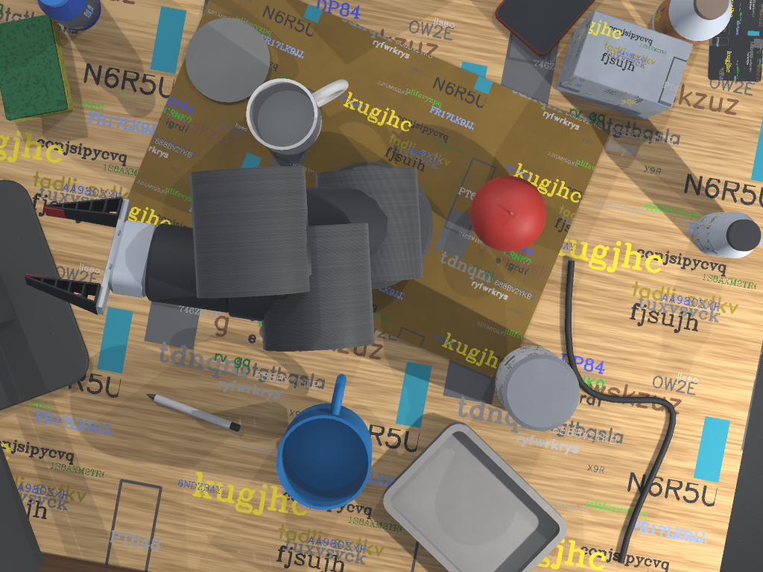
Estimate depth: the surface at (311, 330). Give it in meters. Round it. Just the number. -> 1.4
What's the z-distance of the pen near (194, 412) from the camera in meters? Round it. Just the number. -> 1.6
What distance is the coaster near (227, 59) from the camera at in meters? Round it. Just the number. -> 1.6
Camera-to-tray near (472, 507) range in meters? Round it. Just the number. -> 1.6
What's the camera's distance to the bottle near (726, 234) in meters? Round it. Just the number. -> 1.5
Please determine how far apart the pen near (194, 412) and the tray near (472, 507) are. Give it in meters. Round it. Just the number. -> 0.3
